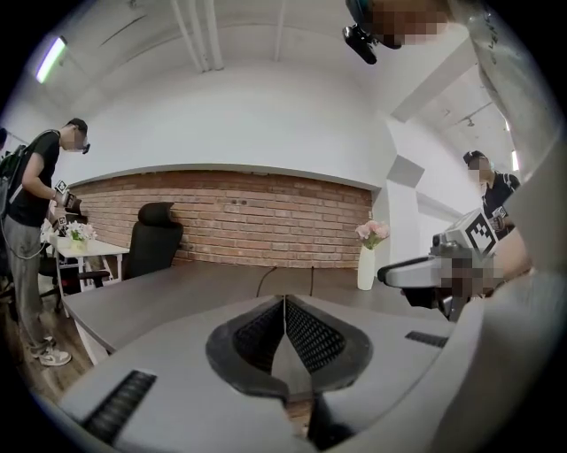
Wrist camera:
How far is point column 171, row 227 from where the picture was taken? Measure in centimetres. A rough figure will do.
About 76 centimeters.
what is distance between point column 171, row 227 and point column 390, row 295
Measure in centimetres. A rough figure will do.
About 129 centimeters.
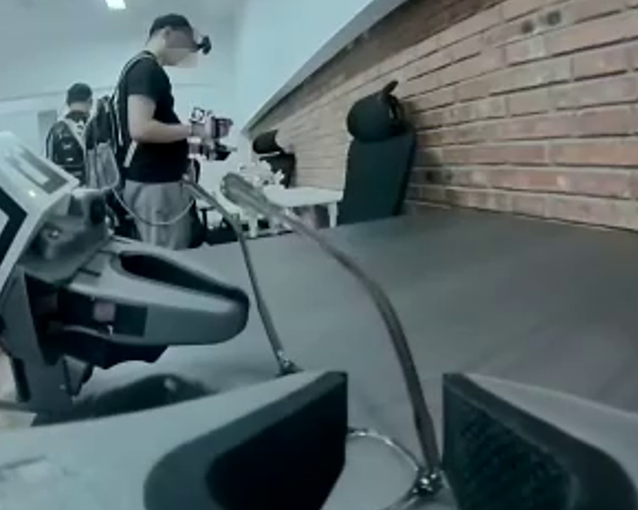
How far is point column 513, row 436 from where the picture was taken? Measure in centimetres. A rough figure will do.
About 7 centimeters.
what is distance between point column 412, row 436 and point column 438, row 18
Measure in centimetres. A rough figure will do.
About 106 centimeters.
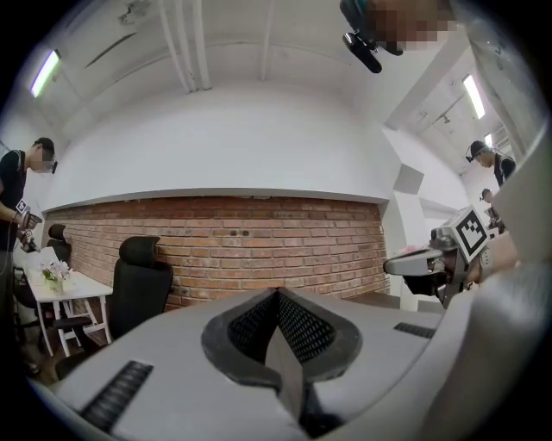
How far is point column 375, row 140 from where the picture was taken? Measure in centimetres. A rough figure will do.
About 90 centimeters.
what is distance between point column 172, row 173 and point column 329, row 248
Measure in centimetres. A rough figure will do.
About 114 centimeters.
